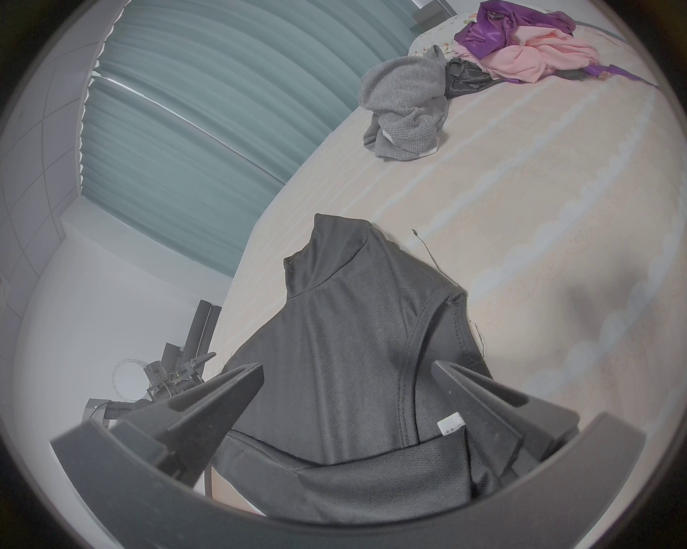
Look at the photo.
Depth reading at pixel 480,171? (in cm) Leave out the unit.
14.5
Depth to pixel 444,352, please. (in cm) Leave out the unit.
11.1
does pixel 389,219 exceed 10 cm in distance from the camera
yes
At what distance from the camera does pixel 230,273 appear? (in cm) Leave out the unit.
236.5
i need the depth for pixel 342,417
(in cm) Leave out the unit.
13.9
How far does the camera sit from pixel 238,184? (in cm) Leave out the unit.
141.3
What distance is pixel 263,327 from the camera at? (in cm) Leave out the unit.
34.3
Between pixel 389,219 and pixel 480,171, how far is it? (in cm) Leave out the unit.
11.5
